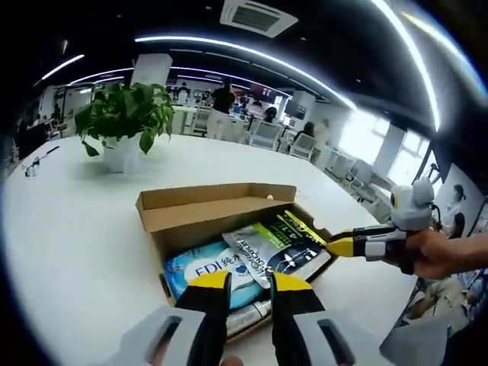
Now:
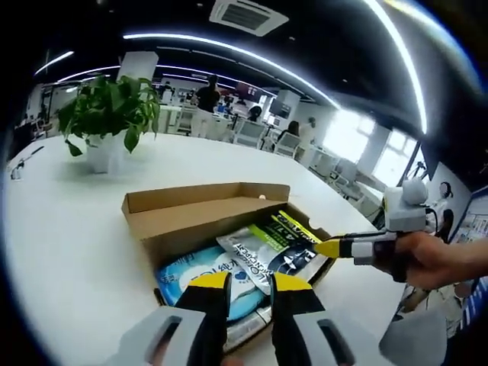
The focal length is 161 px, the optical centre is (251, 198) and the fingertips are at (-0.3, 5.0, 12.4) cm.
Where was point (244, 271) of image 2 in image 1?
[245, 265]
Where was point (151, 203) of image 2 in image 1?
[164, 200]
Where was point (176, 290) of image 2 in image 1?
[181, 279]
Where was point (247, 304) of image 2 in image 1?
[245, 296]
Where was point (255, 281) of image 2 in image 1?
[253, 275]
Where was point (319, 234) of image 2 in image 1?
[323, 234]
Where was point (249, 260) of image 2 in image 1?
[251, 255]
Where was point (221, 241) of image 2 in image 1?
[226, 237]
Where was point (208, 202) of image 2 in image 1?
[218, 201]
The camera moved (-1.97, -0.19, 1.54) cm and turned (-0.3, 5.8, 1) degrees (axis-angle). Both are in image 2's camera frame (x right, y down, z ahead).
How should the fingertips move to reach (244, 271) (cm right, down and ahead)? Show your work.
In image 1: (245, 265)
Lens distortion: small
Without the rotation = (245, 265) rotated by (0.3, -5.8, -1) degrees = (230, 265)
Shift in x = 230 - 244 = -14 px
Pixels from centre = 230 - 251 = -21 px
Depth = (focal length · move right - pixels from centre · move ahead) / shift = (161 · (-1.97) - (-21) · 1.54) / (-14) = (-317.17 - (-32.34)) / (-14) = -284.83 / (-14) = 20.3 cm
Right of the camera ≈ -0.9 cm
Down from the camera ≈ 9.9 cm
From the fingertips = (right, down, depth) - fingertips = (-0.9, 9.9, 20.3) - (-0.3, 5.0, 12.4) = (-0.6, 4.9, 7.9) cm
Between the fingers? no
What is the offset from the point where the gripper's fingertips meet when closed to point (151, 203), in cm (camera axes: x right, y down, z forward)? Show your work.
In image 1: (164, 200)
Lens distortion: too large to triangulate
Depth ≈ 27.6 cm
Right of the camera ≈ -19.8 cm
Down from the camera ≈ 0.9 cm
From the fingertips = (right, down, depth) - fingertips = (-19.8, 0.9, 27.6) - (-0.3, 5.0, 12.4) = (-19.5, -4.1, 15.2) cm
Between the fingers? no
